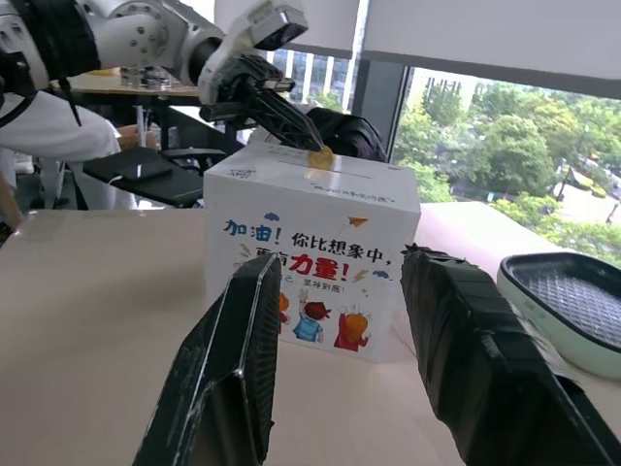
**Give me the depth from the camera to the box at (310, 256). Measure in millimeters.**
301

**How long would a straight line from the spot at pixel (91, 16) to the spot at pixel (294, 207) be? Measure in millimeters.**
225

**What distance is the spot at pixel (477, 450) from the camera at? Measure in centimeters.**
6.4

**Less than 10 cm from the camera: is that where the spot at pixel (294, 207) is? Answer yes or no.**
no

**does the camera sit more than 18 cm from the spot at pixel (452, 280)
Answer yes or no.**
no

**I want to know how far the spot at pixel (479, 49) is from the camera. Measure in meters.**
0.770

